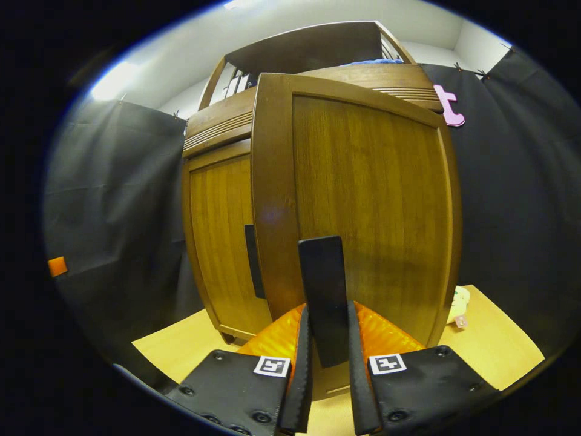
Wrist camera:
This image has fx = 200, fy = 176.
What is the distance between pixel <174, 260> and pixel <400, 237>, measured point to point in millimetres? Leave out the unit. 1296
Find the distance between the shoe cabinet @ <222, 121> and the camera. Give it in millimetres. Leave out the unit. 359
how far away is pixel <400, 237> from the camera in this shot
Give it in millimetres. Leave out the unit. 176
